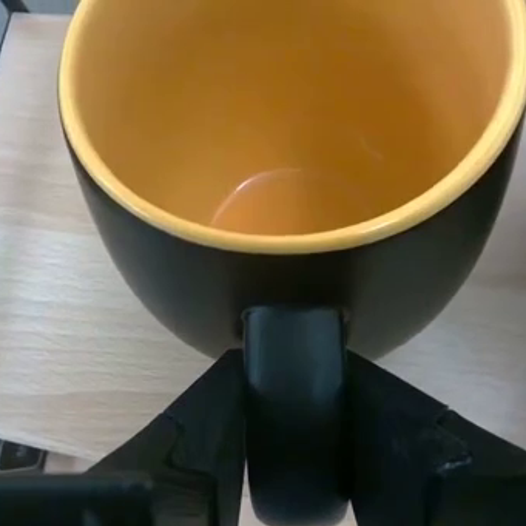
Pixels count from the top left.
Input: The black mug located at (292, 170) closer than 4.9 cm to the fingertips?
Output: No
